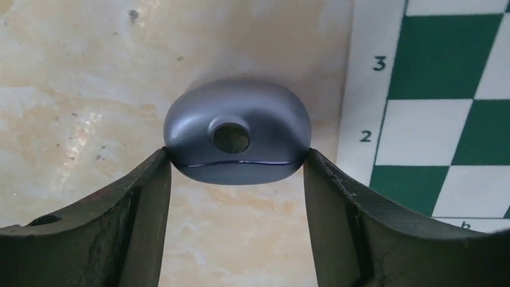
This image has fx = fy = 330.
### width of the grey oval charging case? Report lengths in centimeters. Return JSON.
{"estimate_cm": 6.0}

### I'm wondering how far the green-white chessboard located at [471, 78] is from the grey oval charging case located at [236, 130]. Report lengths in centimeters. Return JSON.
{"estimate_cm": 10.2}

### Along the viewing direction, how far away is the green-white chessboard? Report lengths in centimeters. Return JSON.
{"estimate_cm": 13.7}

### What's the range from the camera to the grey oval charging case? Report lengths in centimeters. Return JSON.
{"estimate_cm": 12.7}

